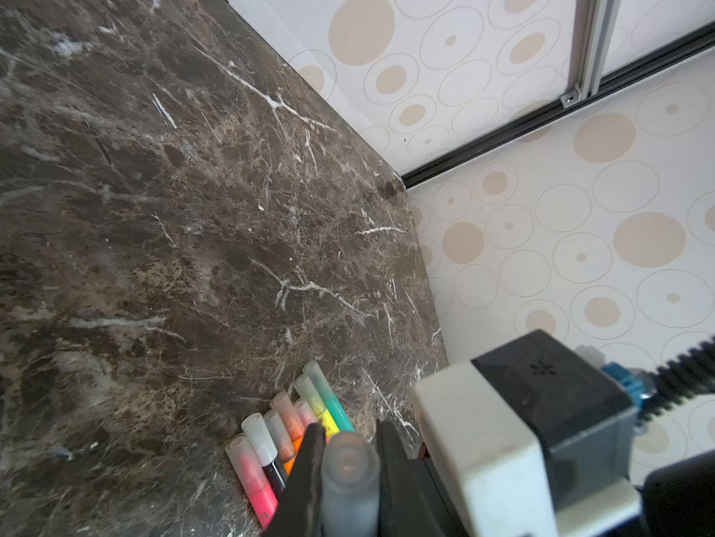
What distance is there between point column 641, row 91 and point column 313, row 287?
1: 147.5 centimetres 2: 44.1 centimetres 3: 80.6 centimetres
3: 80.6 centimetres
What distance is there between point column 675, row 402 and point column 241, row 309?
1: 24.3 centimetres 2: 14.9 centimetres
1: 24.3 centimetres
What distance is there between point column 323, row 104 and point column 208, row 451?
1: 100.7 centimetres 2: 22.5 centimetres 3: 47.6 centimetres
3: 47.6 centimetres
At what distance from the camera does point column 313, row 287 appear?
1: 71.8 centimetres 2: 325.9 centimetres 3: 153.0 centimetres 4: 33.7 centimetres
4: 33.7 centimetres
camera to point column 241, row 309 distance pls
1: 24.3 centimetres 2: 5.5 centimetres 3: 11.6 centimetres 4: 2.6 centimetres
1: 24.3 centimetres
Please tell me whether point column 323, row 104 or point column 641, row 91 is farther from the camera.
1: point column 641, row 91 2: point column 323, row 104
1: point column 641, row 91
